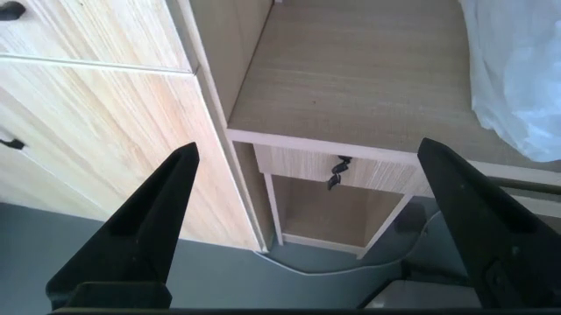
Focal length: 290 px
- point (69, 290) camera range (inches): 2.6
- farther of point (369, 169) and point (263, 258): point (263, 258)
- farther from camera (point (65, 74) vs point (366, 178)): point (366, 178)
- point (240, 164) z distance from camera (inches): 20.2
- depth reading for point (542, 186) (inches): 17.6
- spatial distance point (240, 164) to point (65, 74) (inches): 11.1
